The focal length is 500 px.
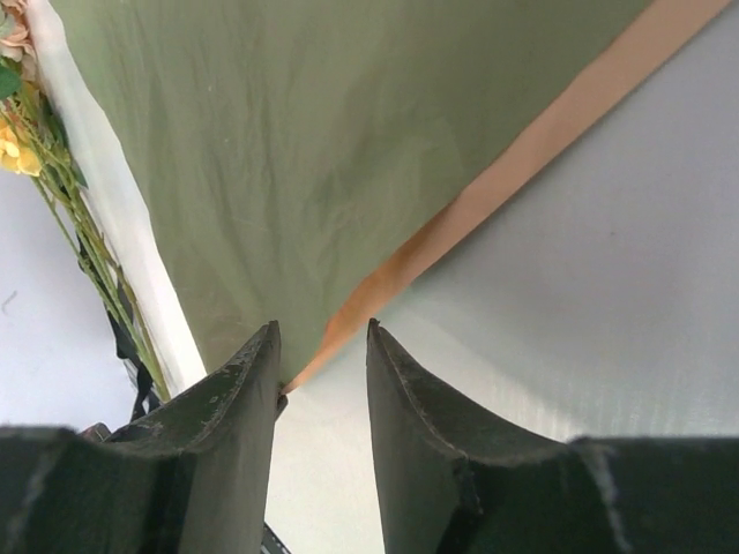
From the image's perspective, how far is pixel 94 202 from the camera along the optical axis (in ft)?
1.606

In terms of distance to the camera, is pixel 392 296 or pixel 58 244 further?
pixel 58 244

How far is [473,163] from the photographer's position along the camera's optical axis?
0.373 ft

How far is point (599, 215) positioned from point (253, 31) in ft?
0.400

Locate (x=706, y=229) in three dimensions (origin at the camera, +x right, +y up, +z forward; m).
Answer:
(0.055, 0.008, 0.086)

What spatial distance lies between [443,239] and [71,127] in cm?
46.4

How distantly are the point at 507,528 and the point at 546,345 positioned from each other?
0.255 feet

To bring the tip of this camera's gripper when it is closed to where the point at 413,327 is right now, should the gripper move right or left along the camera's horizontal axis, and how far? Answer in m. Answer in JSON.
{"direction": "right", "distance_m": 0.028}

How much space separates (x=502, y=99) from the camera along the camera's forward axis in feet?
0.342

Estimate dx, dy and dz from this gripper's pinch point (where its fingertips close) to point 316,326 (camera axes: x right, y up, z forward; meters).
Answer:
(-0.006, -0.002, 0.043)

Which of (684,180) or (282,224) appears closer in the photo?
(684,180)

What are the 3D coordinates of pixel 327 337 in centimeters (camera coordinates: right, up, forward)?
(-1.6, -2.3, 19.0)

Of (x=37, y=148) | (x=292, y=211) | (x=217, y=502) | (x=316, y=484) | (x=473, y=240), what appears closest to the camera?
(x=217, y=502)

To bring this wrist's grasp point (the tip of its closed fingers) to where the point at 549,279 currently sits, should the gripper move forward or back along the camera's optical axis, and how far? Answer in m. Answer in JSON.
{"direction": "back", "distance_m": 0.035}

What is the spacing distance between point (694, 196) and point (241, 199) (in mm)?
155

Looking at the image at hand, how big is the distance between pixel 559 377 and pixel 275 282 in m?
0.117

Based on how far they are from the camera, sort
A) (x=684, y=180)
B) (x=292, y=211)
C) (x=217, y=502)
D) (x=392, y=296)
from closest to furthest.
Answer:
(x=217, y=502), (x=684, y=180), (x=392, y=296), (x=292, y=211)

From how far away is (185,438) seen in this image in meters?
0.068

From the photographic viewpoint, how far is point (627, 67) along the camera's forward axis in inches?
3.37

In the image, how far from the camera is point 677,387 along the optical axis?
0.100m

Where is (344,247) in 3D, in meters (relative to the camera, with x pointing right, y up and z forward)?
(-0.008, 0.010, 0.161)

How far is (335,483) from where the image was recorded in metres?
0.260

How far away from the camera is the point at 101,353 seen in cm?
75.9

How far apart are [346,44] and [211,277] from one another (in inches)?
5.57

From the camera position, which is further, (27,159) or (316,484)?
(27,159)

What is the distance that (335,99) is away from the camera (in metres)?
0.141

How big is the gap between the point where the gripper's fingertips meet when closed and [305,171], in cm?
5.4
